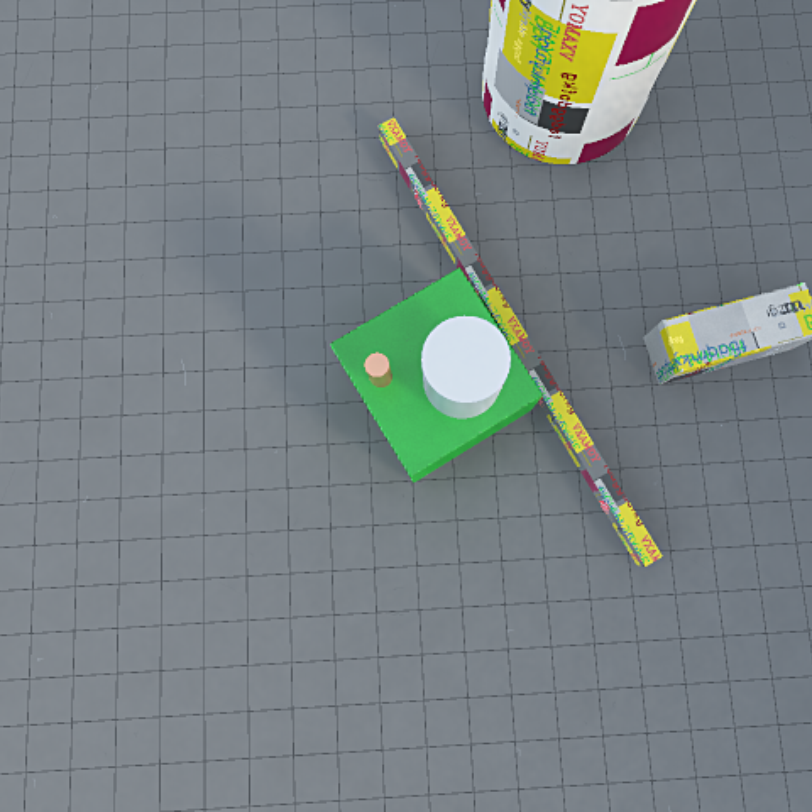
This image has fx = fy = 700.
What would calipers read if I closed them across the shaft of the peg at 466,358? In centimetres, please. around 3 cm
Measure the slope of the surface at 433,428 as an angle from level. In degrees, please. around 0 deg
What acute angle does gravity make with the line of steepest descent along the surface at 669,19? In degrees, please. around 1 deg
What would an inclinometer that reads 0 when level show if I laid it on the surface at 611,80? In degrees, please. around 90 deg
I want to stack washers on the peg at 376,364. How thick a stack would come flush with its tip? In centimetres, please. around 2 cm
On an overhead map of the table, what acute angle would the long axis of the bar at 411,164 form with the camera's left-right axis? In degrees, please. around 61 deg
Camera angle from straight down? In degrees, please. around 10 deg
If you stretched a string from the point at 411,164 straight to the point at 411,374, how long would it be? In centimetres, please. around 10 cm
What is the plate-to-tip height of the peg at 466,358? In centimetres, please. around 3 cm
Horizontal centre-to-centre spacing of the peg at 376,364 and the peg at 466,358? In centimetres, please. around 3 cm
